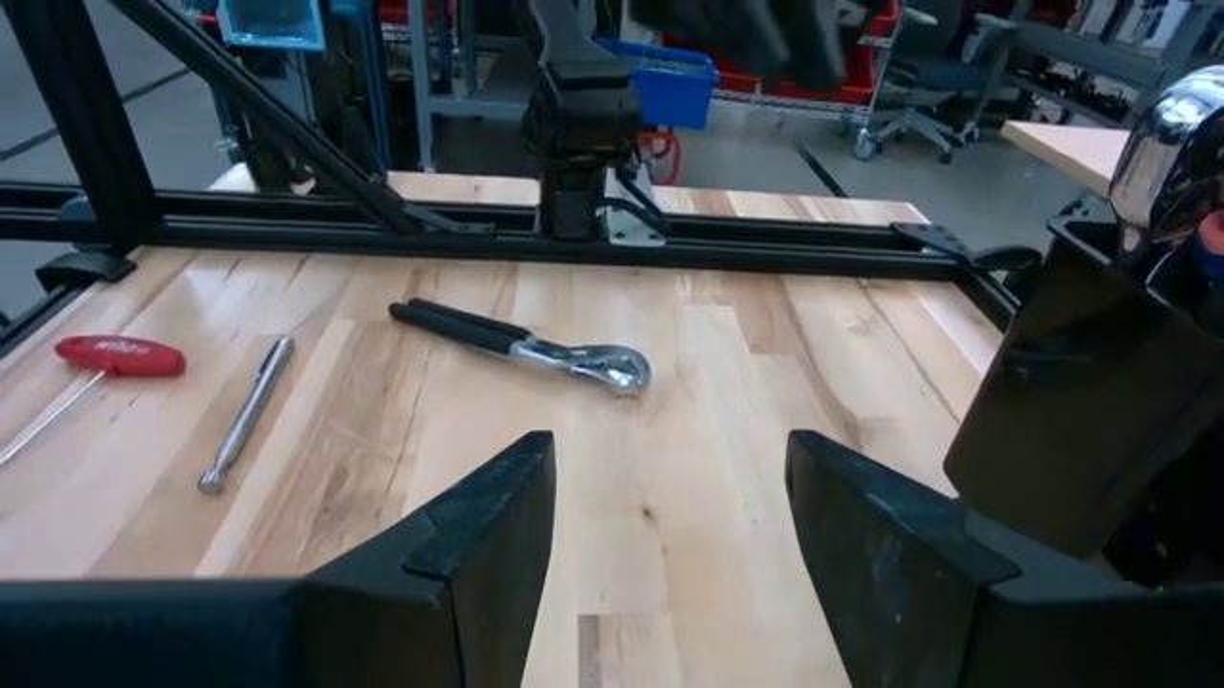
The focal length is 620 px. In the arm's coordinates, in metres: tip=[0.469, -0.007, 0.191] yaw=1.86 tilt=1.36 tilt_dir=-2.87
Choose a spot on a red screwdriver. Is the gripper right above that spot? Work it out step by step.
Red screwdriver: pixel (125, 356)
Spot straight below the gripper: below the picture
Gap right in the picture ≈ -0.309 m
Gap up in the picture ≈ 0.236 m
Picture right, in the arm's axes = (cos(yaw), sin(yaw)) = (cos(1.86), sin(1.86)) = (-0.285, 0.958)
Picture up, in the arm's axes = (-sin(yaw), cos(yaw)) = (-0.958, -0.285)
Move = gap right · picture right + gap up · picture up = -0.309 · (-0.285, 0.958) + 0.236 · (-0.958, -0.285) = (-0.138, -0.363) m
Target = tip + move = (0.469, -0.007) + (-0.138, -0.363) = (0.331, -0.370) m
Length of the move = √((-0.138)² + (-0.363)²) = 0.388 m
Lined up (within 0.02 m)? 0.388 ≥ 0.02, so no
